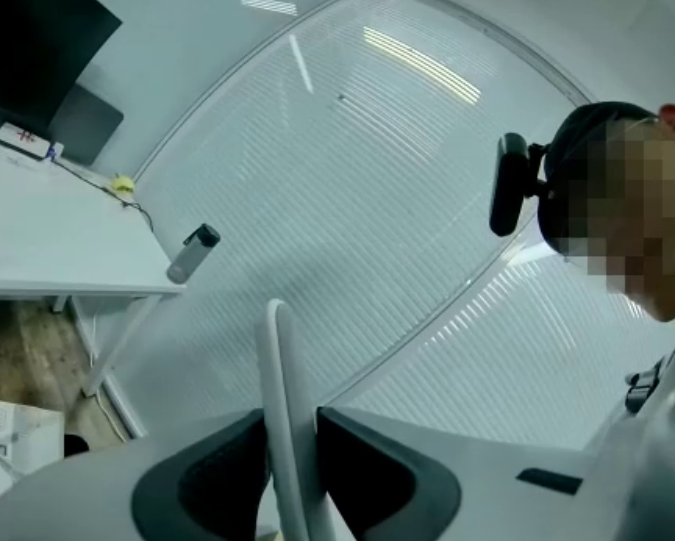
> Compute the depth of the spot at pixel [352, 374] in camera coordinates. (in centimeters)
I'd estimate 63.4 cm.
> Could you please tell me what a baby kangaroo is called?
A joey.
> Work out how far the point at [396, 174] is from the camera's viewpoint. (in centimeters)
Approximately 68.0 cm.
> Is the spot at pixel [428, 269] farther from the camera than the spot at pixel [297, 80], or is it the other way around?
Probably the spot at pixel [297, 80].
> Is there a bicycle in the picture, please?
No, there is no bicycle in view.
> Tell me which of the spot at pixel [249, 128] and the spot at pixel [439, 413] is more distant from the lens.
The more distant is the spot at pixel [249, 128].
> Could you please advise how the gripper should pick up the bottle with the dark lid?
Grasp it gently around the middle of its body and keep it upright as you lift it.
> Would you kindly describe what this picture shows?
A tilted view from above a gripper shows a white table with a bottle at its edge, a dark screen, a ribbed translucent partition, and a person wearing a head-mounted device whose face is blurred.
